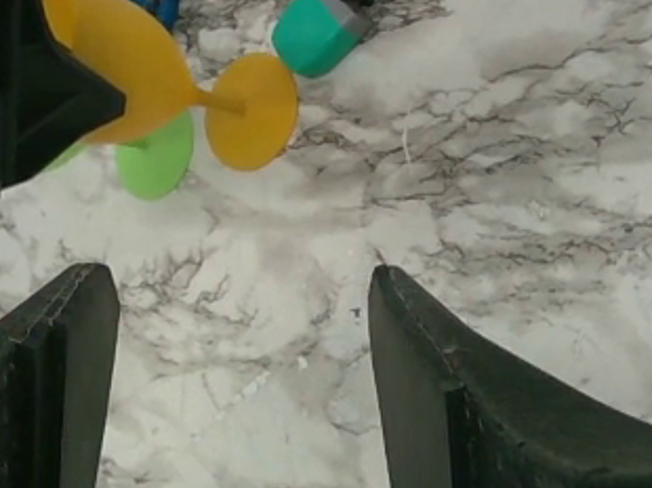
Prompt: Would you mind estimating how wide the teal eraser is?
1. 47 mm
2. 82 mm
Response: 1

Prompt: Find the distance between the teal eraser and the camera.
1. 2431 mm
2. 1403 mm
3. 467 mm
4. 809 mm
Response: 3

